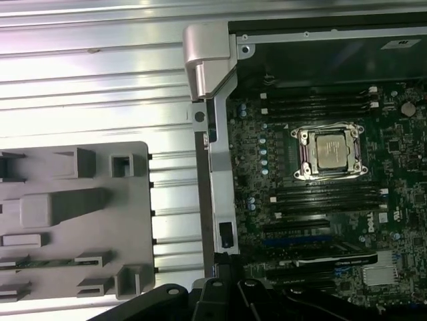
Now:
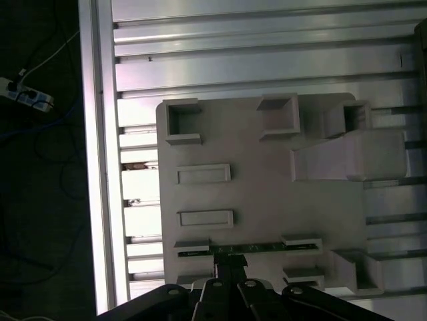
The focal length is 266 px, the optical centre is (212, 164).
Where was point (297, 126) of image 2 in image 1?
[76, 172]
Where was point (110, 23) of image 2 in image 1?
out of view
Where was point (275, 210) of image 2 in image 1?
[80, 233]
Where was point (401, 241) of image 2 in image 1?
[183, 257]
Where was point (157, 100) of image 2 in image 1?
out of view
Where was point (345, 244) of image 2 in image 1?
[134, 260]
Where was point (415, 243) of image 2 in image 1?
[193, 259]
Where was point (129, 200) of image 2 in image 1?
out of view
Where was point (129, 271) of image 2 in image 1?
out of view
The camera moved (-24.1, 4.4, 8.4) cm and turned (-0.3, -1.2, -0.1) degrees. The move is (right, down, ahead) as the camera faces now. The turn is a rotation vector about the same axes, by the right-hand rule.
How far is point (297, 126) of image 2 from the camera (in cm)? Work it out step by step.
Same point in image 1: (76, 172)
Lens distortion: small
With the camera's turn undone = (76, 172) rotated by (0.3, 1.2, 0.1) degrees = (83, 170)
Parallax in x = 83 - 297 = -214 px
Pixels from centre = 83 - 212 = -129 px
Depth = (focal length * move right - pixels from centre * move ahead) / parallax = (266 * (-24.1) - (-129) * 8.4) / (-214) = (-6410.6 - (-1083.6)) / (-214) = -5327 / (-214) = 24.9 cm
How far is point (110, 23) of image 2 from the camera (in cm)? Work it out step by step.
Same point in image 1: out of view, so can't triangulate
Depth by eye ≈ 29.3 cm
